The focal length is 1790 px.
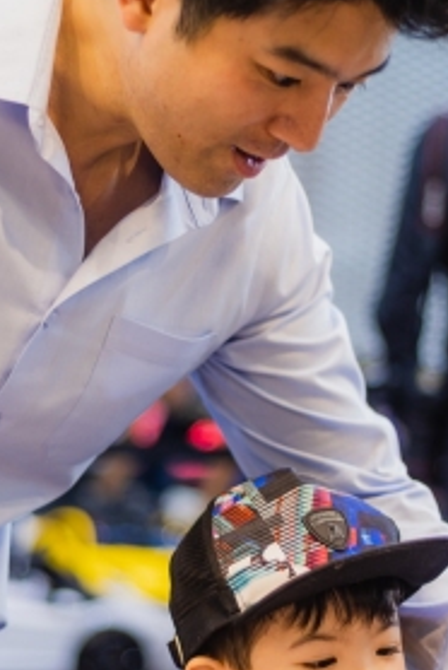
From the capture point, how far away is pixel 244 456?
2.00 meters

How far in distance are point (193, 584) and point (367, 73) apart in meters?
0.57

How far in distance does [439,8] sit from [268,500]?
1.73ft

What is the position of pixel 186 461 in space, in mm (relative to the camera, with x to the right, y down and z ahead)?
(-150, 508, 7193)

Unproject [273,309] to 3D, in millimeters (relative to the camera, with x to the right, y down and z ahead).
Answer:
(51, -26, 1850)

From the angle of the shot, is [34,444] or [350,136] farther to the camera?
[350,136]

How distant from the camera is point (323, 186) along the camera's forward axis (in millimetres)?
9411

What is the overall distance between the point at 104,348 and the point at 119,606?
3.86 metres

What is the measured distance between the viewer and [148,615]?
17.9 ft

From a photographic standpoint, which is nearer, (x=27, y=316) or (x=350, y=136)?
(x=27, y=316)

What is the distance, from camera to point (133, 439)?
7126 millimetres

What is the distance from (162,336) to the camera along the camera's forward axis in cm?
173

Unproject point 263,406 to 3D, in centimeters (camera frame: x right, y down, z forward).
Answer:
(4, 8, 189)

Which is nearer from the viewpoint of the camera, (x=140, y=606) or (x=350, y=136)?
(x=140, y=606)

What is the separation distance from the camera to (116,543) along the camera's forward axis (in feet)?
21.5

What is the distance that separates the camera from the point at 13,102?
158cm

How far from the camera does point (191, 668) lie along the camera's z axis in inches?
70.4

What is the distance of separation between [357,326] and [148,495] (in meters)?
3.06

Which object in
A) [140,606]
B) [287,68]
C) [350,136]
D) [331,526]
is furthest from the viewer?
[350,136]

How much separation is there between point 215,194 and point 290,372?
333 millimetres

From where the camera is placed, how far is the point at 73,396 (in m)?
1.72

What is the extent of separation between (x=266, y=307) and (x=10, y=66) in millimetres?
411

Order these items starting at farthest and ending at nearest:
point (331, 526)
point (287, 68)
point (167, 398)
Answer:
point (167, 398)
point (331, 526)
point (287, 68)
